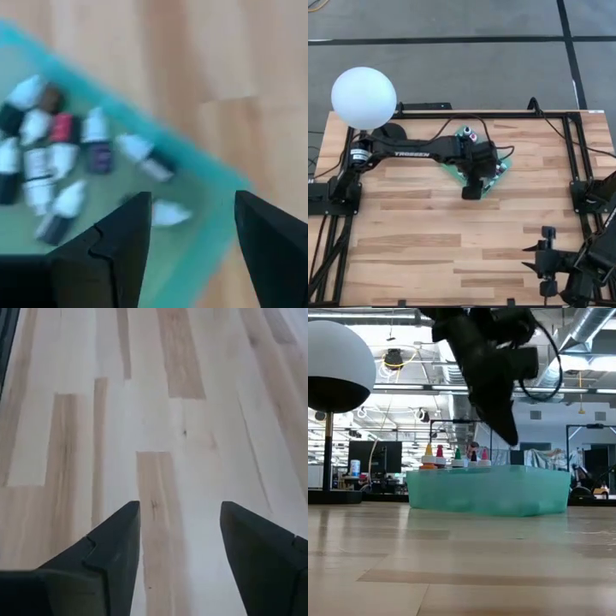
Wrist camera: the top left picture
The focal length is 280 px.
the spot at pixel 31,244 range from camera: 21 centimetres
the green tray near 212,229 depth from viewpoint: 21 centimetres
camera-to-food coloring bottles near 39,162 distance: 20 centimetres
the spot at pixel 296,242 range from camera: 6 centimetres
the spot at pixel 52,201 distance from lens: 21 centimetres
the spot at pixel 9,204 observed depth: 20 centimetres
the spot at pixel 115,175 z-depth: 21 centimetres
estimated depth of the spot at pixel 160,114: 22 centimetres
